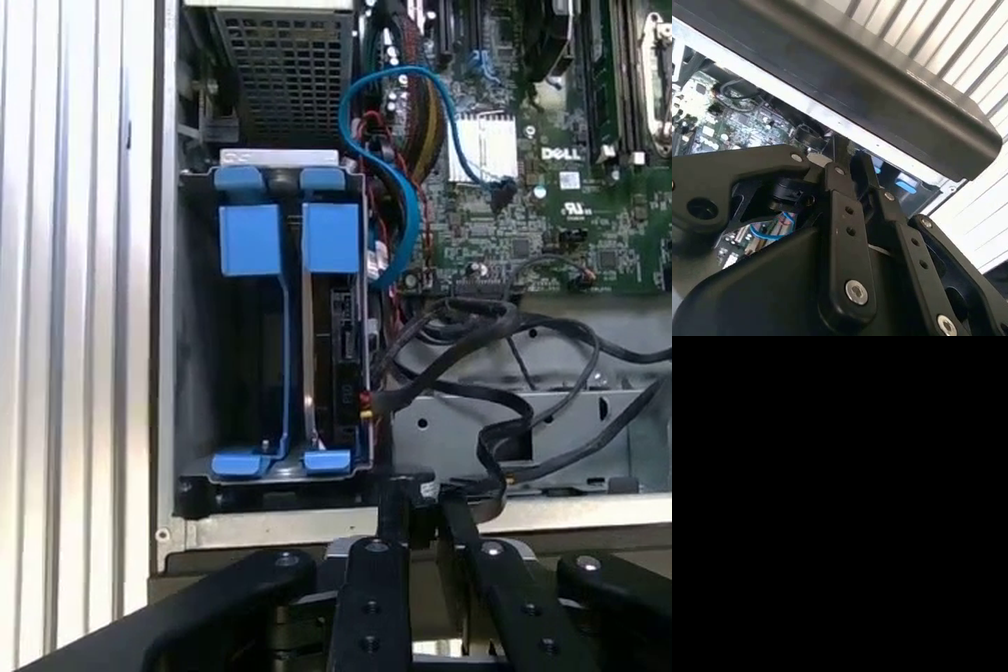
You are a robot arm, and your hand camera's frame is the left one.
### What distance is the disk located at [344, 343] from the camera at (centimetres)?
Around 20.7cm.

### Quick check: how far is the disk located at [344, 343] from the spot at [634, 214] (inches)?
Roughly 10.0in.

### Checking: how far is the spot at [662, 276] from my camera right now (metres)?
Roughly 0.347m from the viewpoint.

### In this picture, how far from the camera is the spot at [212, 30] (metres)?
Looks like 0.219m.

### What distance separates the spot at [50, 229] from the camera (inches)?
Approximately 14.2in.

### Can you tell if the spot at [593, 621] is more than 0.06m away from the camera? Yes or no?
Yes

